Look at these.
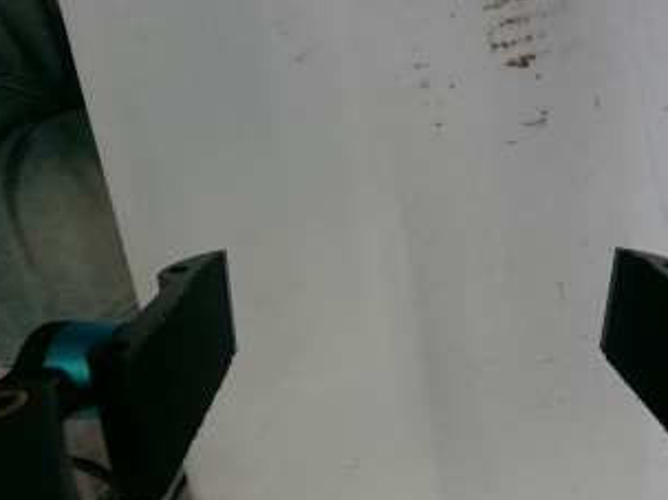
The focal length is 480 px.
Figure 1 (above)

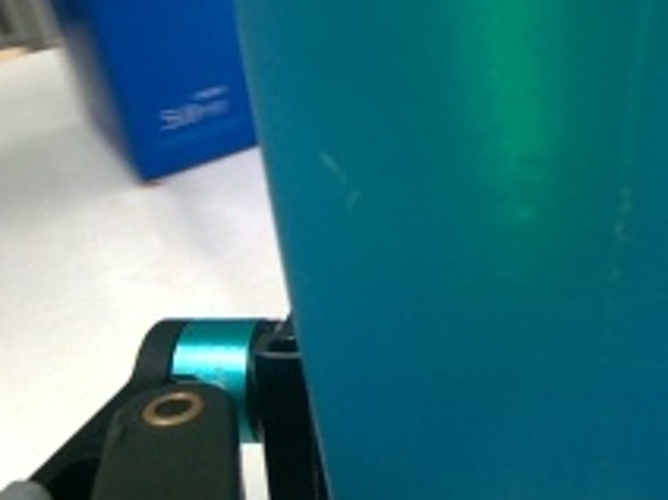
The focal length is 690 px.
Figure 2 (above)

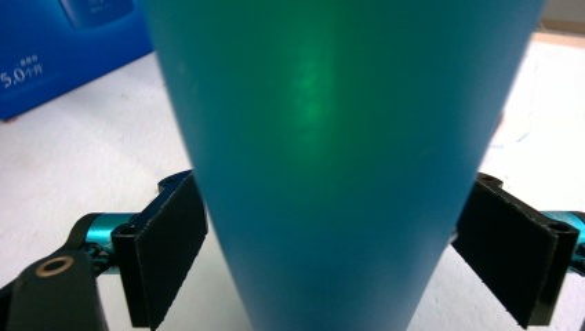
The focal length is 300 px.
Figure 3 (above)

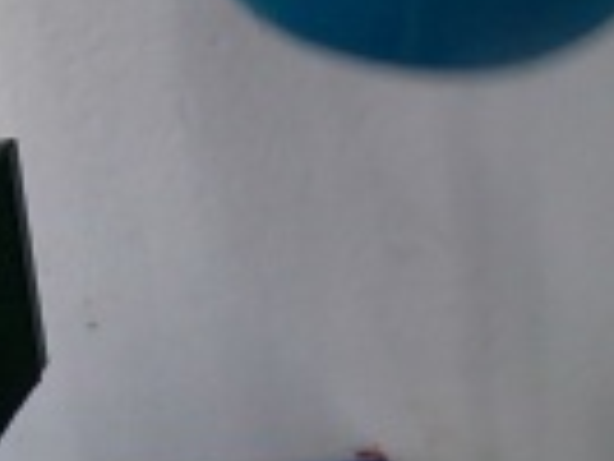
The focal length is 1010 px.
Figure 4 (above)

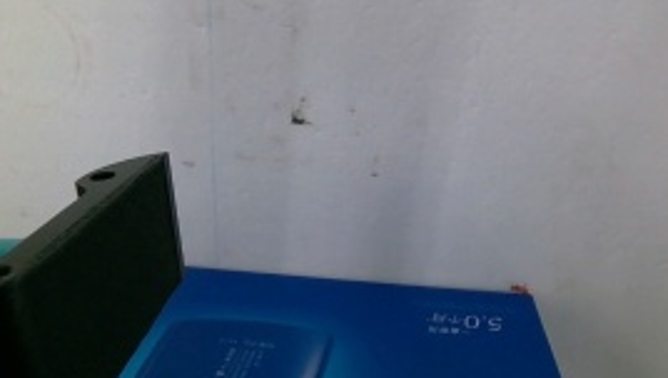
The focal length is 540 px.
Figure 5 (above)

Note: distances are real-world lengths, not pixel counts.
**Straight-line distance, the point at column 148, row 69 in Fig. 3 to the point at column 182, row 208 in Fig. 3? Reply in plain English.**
It comes to 29.2 centimeters.

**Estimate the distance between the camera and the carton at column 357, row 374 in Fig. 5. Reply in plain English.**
Depth: 21.1 centimeters.

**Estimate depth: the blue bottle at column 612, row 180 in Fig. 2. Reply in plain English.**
Its depth is about 4.4 centimeters.

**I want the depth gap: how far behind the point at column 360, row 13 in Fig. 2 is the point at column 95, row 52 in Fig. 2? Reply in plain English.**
Around 28.8 centimeters deeper.

